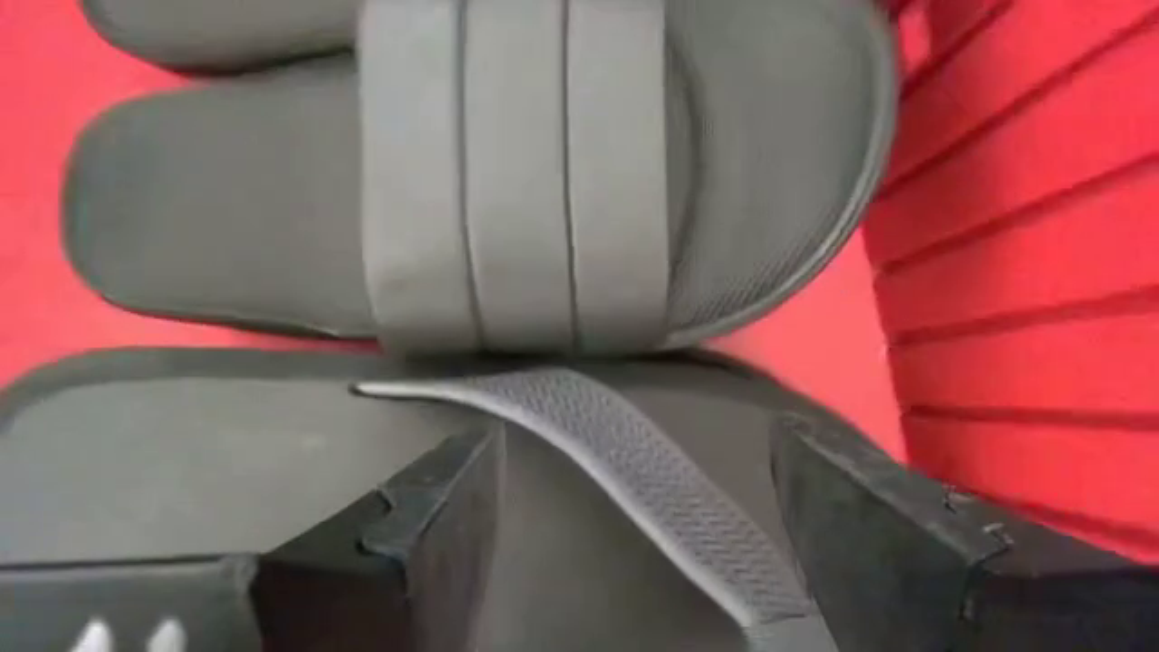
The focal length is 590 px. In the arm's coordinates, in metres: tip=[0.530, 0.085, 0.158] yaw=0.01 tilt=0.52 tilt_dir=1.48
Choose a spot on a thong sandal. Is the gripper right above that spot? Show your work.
Thong sandal: pixel (616, 460)
Spot straight below the gripper: (618, 433)
Error right in the picture ≈ -0.001 m
Error up in the picture ≈ -0.006 m
Picture right, in the arm's axes = (cos(yaw), sin(yaw)) = (cos(0.01), sin(0.01)) = (1.000, 0.010)
Picture up, in the arm's axes = (-sin(yaw), cos(yaw)) = (-0.010, 1.000)
Move = error right × picture right + error up × picture up = -0.001 × (1.000, 0.010) + (-0.006) × (-0.010, 1.000) = (-0.001, -0.006) m
Goal = tip + move = (0.530, 0.085) + (-0.001, -0.006) = (0.529, 0.079) m
Distance to move = √((-0.001)² + (-0.006)²) = 0.006 m
Lined up (within 0.02 m)? 0.006 < 0.02, so yes
